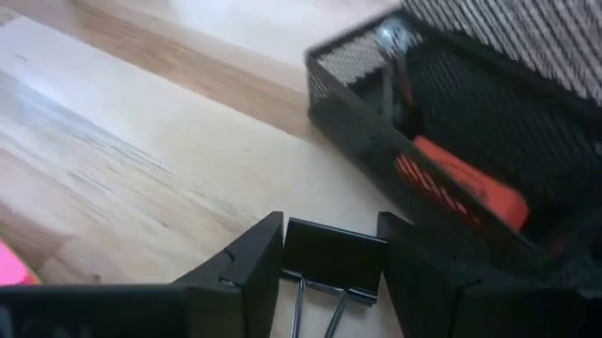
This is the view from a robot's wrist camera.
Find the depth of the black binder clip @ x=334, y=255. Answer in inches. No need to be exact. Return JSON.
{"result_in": 4}
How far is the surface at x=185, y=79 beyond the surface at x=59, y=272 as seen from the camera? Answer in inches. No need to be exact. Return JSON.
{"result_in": 2}
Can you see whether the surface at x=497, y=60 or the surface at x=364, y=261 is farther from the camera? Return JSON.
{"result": "surface at x=497, y=60"}
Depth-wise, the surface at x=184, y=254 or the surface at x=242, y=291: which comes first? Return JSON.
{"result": "surface at x=242, y=291"}
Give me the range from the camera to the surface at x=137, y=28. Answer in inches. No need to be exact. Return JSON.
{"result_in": 8}
